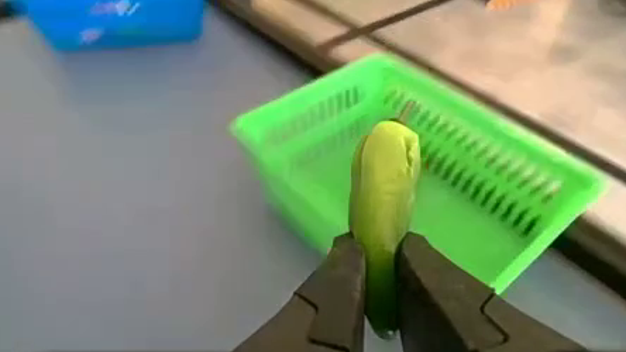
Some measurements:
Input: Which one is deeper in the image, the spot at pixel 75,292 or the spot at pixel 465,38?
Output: The farther one is the spot at pixel 465,38.
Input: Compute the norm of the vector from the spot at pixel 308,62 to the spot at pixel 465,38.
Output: My estimate is 204.8 centimeters.
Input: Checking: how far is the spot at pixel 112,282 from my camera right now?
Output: I'd estimate 24.1 centimeters.
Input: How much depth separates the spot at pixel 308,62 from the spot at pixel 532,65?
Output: Something like 164.4 centimeters.
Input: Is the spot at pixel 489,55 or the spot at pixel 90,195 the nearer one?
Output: I'd say the spot at pixel 90,195.
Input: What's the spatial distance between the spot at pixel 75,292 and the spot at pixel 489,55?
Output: roughly 215.8 centimeters
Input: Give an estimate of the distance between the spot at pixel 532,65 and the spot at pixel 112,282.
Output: About 216.0 centimeters.
